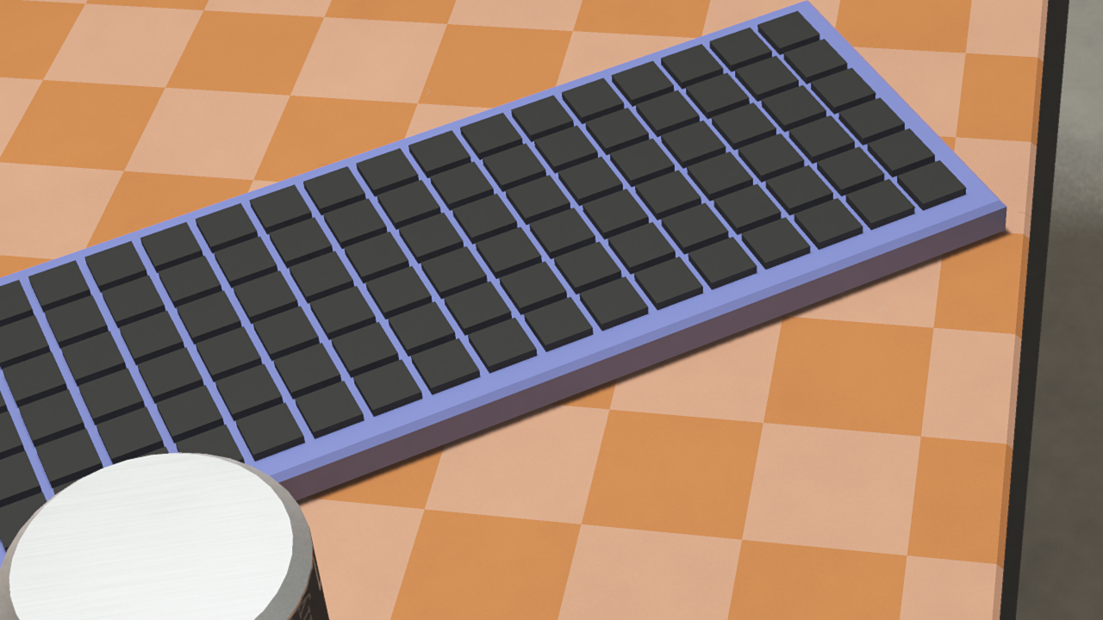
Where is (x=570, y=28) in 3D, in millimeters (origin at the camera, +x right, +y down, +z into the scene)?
(7, -103, 880)

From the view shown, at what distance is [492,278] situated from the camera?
76.3 centimetres

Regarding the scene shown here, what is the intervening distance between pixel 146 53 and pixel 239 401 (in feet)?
0.690

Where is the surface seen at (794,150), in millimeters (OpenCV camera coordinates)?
(80, -53, 793)

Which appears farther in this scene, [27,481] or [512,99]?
[512,99]

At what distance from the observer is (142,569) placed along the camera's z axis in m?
0.555

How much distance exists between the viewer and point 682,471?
2.346 ft

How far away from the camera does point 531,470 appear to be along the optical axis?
72.0cm

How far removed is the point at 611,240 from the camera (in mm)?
767

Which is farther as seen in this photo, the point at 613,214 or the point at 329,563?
the point at 613,214

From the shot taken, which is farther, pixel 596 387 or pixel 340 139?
pixel 340 139

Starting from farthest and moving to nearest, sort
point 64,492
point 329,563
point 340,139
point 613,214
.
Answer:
point 340,139 → point 613,214 → point 329,563 → point 64,492

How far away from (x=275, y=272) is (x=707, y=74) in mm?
168

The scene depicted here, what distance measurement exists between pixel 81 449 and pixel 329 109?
7.44 inches

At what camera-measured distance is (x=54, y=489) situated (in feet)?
2.315

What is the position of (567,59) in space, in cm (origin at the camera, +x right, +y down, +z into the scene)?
(0.6, -9.0, 86.6)

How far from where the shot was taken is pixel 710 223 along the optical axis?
0.770 m

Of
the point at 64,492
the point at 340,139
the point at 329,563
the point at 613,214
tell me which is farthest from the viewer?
the point at 340,139

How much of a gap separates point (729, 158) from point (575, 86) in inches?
2.73

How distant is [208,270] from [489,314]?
0.095 m

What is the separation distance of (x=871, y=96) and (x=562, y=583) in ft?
0.728

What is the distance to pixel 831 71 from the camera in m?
0.824

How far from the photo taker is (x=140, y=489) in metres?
0.574
